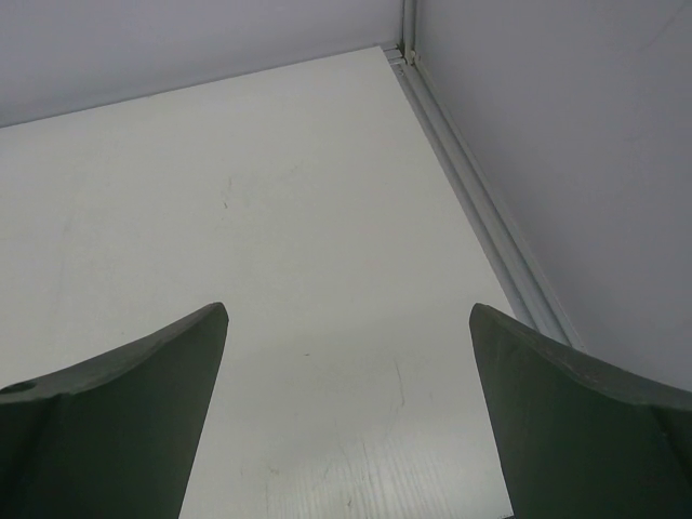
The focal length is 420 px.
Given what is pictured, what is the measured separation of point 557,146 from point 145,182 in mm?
529

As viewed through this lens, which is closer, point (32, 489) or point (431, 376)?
point (32, 489)

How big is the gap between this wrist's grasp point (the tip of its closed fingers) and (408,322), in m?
0.308

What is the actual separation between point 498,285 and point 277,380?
257mm

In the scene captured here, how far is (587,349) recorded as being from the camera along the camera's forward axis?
0.444 meters

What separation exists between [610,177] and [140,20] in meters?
0.675

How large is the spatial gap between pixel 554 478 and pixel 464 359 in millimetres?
345

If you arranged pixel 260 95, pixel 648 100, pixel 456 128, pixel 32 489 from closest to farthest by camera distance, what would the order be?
pixel 32 489
pixel 648 100
pixel 456 128
pixel 260 95

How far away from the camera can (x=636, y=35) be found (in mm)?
304

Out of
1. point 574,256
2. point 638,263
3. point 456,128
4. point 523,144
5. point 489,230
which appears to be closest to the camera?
point 638,263

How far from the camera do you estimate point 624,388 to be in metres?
0.075

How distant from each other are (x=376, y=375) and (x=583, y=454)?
350 millimetres

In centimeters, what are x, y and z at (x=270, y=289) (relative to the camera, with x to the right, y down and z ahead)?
(-8.7, 2.7, 48.2)

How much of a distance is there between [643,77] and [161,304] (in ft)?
1.643

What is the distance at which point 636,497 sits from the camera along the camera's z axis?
0.066 m

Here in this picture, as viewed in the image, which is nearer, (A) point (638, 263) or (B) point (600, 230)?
(A) point (638, 263)

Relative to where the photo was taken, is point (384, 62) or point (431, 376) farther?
point (384, 62)

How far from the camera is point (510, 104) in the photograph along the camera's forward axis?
481mm

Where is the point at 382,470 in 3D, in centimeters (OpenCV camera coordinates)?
(3.1, 18.3, 37.3)

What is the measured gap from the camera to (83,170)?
62.3 cm

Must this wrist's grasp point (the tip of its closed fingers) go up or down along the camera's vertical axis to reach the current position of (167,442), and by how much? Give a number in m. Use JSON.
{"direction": "down", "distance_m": 0.027}

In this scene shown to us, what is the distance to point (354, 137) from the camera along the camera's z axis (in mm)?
613

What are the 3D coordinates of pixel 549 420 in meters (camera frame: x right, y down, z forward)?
(0.043, 0.033, 0.090)

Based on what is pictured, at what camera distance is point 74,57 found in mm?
653

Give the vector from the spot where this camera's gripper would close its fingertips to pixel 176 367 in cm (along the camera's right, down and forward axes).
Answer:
(-4.3, 0.9, -4.0)

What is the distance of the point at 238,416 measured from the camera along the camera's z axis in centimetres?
40.8

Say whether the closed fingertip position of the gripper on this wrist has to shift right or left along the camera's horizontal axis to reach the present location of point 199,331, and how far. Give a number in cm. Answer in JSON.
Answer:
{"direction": "left", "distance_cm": 4.3}
